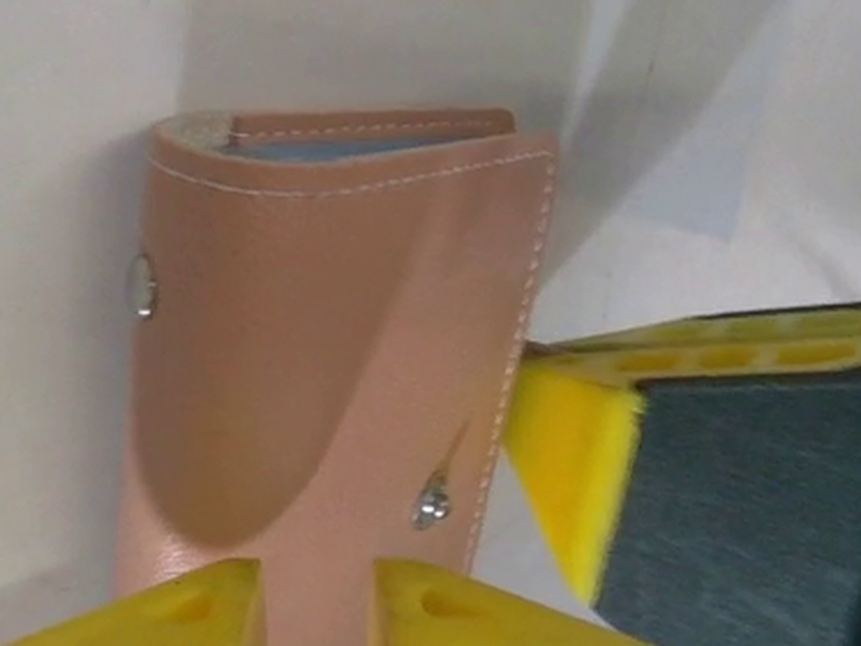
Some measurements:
Query: To aim the TCP right at the card holder near (324, 384), is that up or down in the image?
Result: up
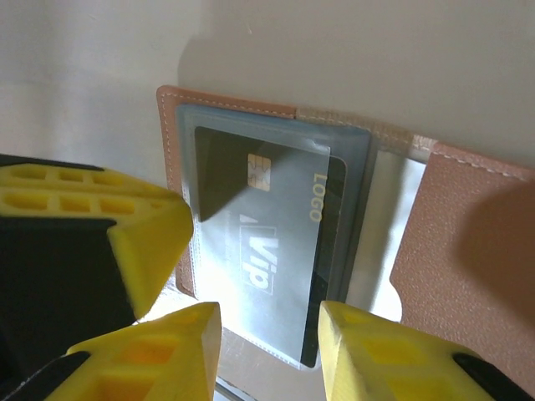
Query: To aim the TCP right at the dark credit card near (267, 217), is that up or down in the image?
Result: up
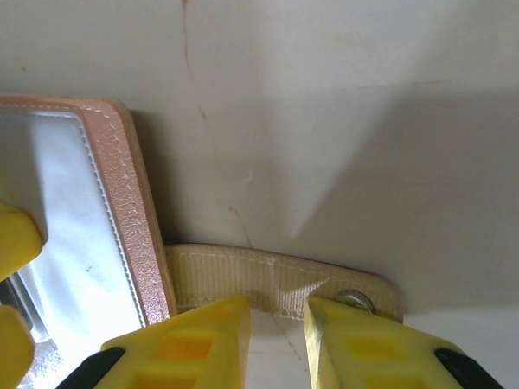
Query: To aim the TCP right at the dull metal stud, is that up or down in the image?
Result: up
